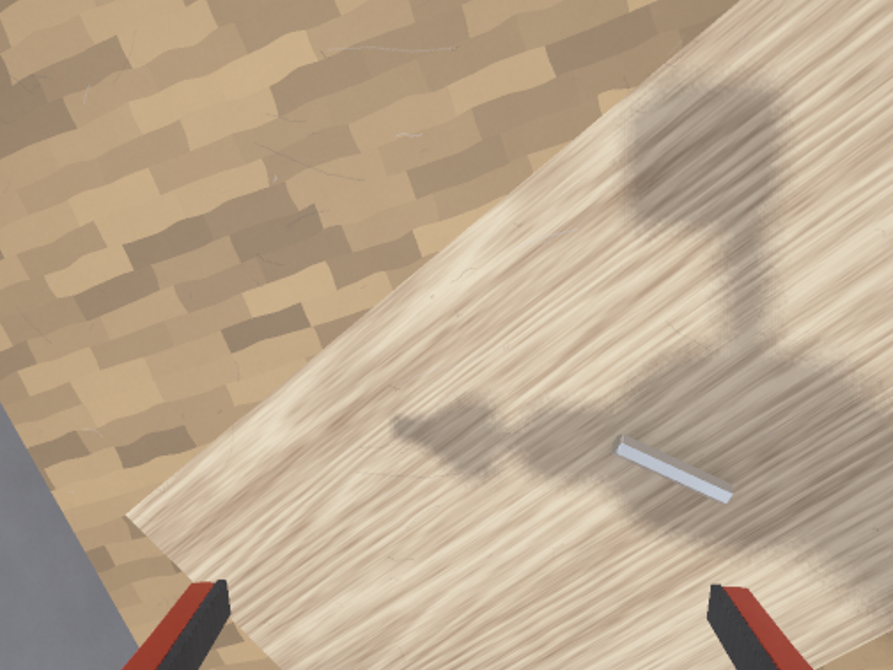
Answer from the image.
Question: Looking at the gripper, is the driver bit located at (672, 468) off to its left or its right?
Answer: right

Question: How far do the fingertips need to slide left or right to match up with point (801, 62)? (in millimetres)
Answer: right 114 mm

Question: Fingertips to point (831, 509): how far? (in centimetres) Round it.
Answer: approx. 19 cm

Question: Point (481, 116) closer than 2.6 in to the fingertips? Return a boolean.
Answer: false

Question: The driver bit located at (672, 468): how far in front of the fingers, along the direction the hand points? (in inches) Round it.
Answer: approx. 4 in

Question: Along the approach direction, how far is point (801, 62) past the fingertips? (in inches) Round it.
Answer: approx. 4 in

